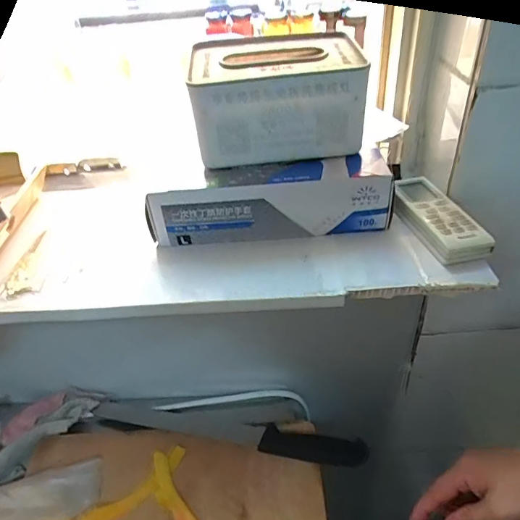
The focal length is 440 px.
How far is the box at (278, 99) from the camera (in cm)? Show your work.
Edge pixels: (188, 94), (367, 94)
Physical span parallel to the image plane: about 17.5 cm
Span in the image = 367 - 188 = 179 px
Distance from the camera = focal length * physical span / span in the image = 440 * 17.5 / 179 = 43.0 cm
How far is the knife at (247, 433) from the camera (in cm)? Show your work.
Edge pixels: (103, 402), (368, 455)
Physical span parallel to the image plane: about 34.0 cm
Span in the image = sqrt((368 - 103)^2 + (455 - 402)^2) = 270 px
Distance from the camera = focal length * physical span / span in the image = 440 * 34.0 / 270 = 55.4 cm
